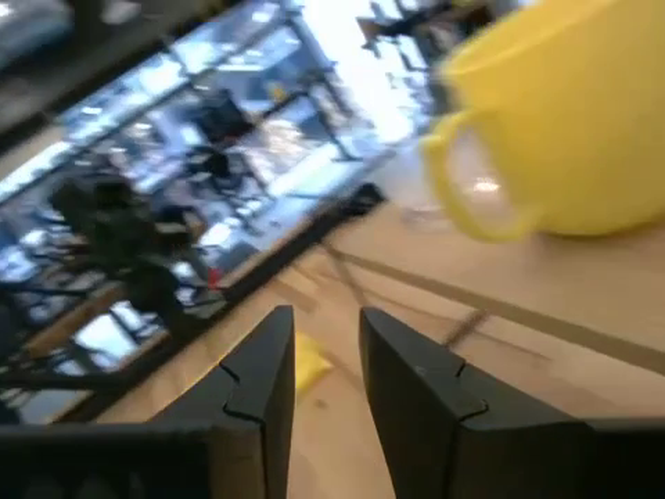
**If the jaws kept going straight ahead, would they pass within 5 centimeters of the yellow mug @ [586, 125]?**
no

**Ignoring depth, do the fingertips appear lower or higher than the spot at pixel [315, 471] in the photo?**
higher

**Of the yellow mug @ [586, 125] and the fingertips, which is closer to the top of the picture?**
the yellow mug @ [586, 125]

